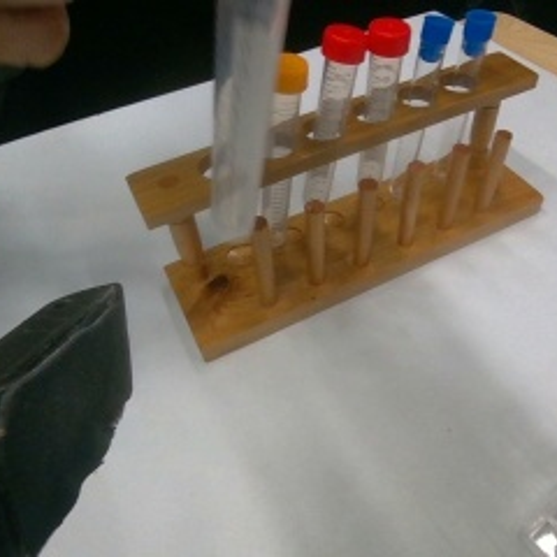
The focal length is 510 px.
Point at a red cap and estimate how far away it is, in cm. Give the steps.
Pixel: (344, 42)
Edge pixels: (323, 44), (365, 44)
Apparent size = 365 - 323 = 42 px
Actual size: about 1.9 cm
Depth = focal length * actual size / apparent size = 510 * 1.9 / 42 = 23.1 cm
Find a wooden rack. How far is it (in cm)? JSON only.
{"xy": [240, 300], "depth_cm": 28.4}
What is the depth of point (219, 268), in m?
0.300
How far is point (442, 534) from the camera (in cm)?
21.5
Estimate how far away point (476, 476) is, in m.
0.230
